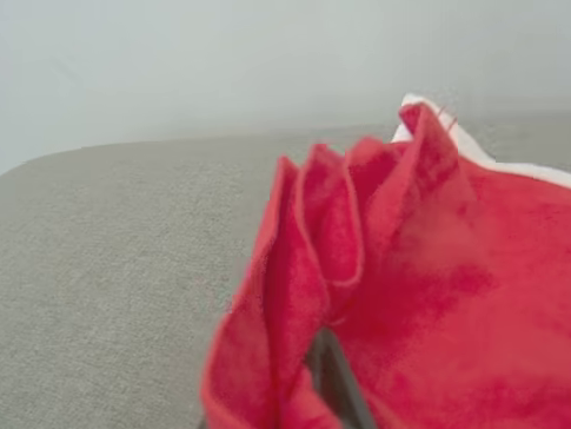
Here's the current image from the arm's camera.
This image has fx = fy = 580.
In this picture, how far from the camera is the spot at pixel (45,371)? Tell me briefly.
11.4 inches from the camera.

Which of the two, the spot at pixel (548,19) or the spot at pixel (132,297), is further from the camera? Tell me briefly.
The spot at pixel (548,19) is further.

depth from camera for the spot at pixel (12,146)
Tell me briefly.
About 34.4 inches from the camera.

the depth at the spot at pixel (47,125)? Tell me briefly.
About 31.6 inches from the camera.

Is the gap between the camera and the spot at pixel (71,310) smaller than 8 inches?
no

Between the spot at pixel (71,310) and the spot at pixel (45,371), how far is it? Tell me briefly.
The distance is about 1.8 inches.

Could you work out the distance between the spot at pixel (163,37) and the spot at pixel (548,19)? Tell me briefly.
Best guess: 14.2 inches.

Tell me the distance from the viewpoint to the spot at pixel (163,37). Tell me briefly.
The depth is 24.6 inches.

